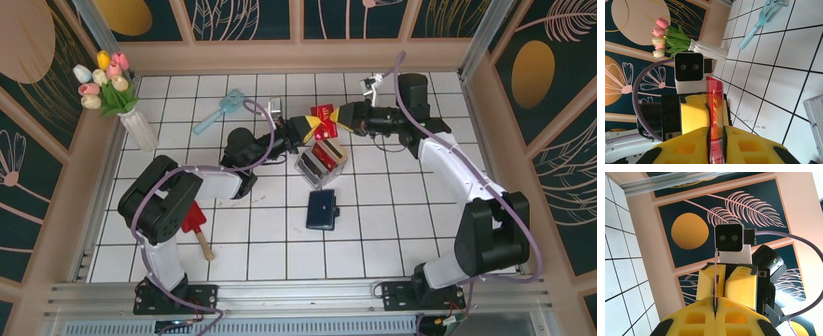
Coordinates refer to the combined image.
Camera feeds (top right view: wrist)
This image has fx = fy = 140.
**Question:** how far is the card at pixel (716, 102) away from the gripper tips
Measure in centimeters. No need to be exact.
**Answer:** 2 centimeters.

